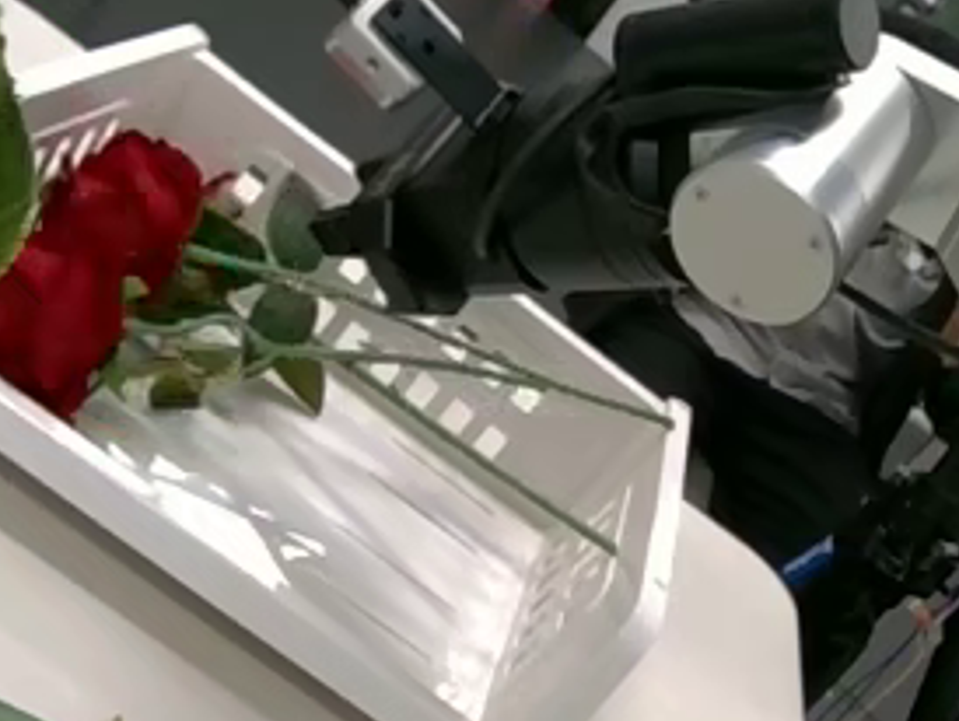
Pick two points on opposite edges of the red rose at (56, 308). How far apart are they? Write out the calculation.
Actual size ≈ 6.0 cm
Edges: (9, 379), (89, 260)
Size in pixels = √((89 − 9)² + (379 − 260)²) = 143 px
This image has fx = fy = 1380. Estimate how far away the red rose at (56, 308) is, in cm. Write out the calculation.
Depth = focal length × actual size ÷ size in pixels = 1380 × 6.0 ÷ 143 = 57.9 cm
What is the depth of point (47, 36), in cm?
92.2
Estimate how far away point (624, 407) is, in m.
0.775
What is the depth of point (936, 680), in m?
1.177
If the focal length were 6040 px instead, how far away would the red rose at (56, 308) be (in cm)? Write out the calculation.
Depth = focal length × actual size ÷ size in pixels = 6040 × 6.0 ÷ 143 = 253.4 cm
